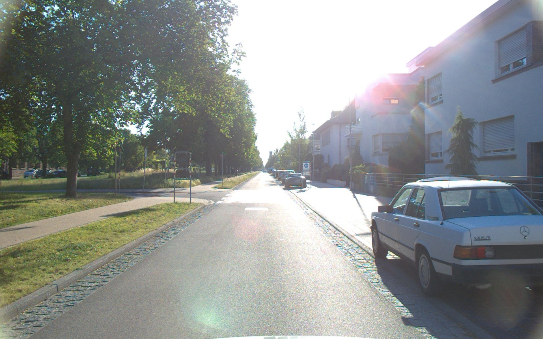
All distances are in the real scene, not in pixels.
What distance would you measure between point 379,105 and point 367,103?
1.83m

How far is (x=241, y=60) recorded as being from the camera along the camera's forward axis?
1924 centimetres

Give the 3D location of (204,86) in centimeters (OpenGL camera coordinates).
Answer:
(-285, 303, -1806)

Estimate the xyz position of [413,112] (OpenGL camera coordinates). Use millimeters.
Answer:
(10305, 3863, -34191)

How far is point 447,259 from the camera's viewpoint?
5.25 meters

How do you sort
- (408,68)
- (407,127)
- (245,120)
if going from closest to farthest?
(407,127)
(408,68)
(245,120)

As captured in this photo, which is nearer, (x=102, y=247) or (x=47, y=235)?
(x=102, y=247)

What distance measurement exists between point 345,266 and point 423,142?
2609 cm

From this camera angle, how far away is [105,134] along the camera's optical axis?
19.8 metres

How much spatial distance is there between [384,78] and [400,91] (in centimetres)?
179

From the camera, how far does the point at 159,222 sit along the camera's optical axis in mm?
13156

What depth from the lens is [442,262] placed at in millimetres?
5375

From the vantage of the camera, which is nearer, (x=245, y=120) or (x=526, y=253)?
(x=526, y=253)

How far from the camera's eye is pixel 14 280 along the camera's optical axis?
6.30 metres

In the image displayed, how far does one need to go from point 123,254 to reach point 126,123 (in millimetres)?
14235

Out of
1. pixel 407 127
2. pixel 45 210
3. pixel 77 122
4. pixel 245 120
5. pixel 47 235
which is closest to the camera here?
pixel 47 235

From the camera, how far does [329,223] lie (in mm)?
13762

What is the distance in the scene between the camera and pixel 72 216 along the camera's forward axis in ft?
45.0

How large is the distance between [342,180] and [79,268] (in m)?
33.0

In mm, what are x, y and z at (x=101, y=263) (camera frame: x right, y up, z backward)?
(-2921, -1551, -7625)

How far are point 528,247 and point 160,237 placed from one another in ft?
26.2

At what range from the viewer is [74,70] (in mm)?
19288

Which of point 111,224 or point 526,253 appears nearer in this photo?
point 526,253
